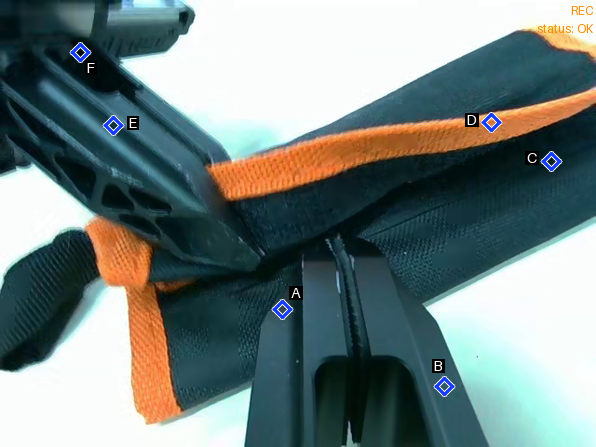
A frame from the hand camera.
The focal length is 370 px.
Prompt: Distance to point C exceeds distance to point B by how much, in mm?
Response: approx. 53 mm

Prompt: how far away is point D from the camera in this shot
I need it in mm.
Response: approx. 81 mm

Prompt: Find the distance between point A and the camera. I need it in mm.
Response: approx. 71 mm

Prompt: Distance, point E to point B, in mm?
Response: approx. 82 mm

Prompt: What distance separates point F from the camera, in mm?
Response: approx. 92 mm

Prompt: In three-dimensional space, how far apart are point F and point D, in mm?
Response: approx. 101 mm

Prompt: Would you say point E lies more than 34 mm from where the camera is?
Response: yep

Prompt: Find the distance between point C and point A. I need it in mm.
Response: approx. 94 mm

